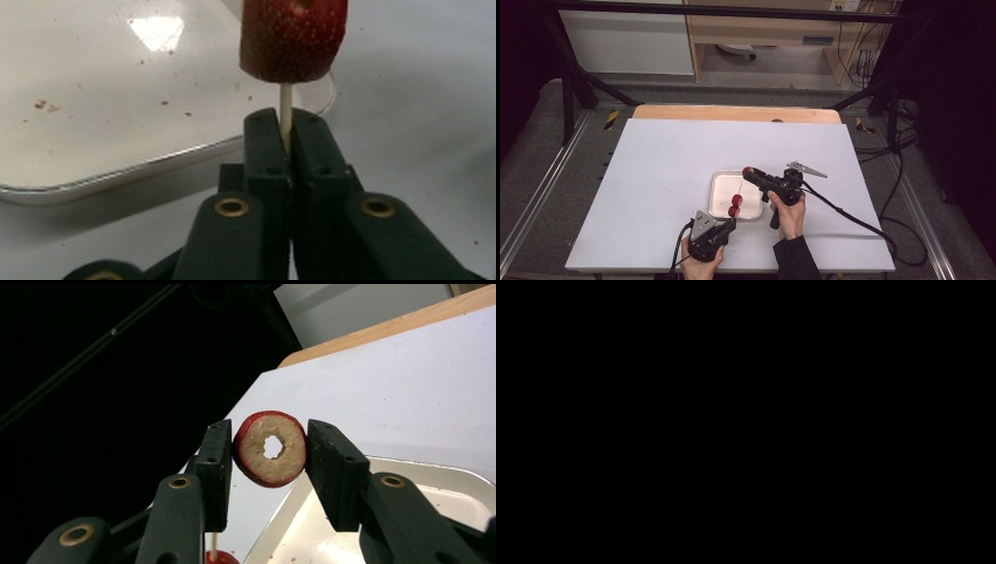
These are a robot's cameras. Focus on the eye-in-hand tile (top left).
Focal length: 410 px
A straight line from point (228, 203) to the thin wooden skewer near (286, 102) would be 0.029 metres long.
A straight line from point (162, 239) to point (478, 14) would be 0.342 metres long.
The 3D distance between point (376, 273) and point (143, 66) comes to 0.141 metres.
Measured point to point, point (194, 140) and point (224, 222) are 0.093 metres apart.
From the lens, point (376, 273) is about 0.058 metres away.
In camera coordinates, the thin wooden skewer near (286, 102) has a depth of 0.089 metres.
